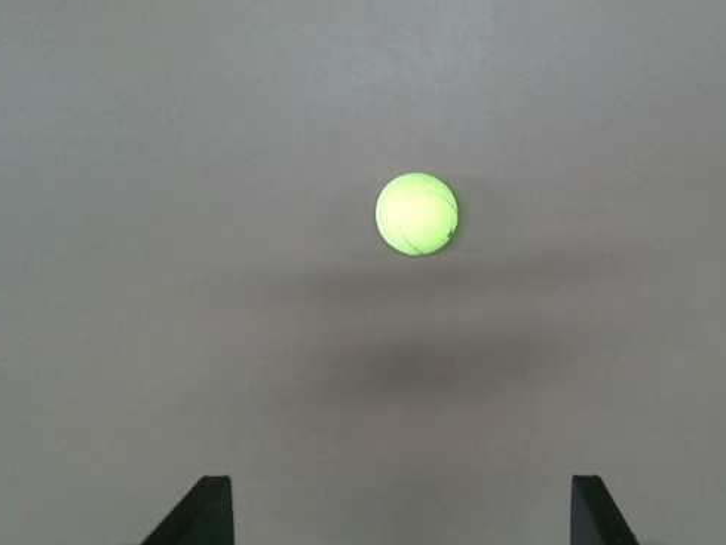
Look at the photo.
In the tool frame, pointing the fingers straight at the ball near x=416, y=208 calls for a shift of 0.8 centimeters left and 8.3 centimeters up.
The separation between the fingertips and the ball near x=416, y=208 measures 30.1 centimeters.
